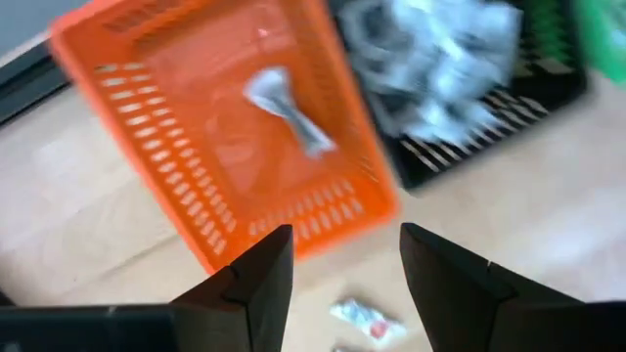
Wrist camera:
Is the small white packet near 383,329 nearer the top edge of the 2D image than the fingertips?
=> no
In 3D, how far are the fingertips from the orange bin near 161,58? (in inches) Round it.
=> 6
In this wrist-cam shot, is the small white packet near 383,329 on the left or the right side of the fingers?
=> right
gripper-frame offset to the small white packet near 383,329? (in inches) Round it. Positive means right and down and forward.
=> [2, 6, 5]
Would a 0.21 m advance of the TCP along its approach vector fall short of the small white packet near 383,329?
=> no
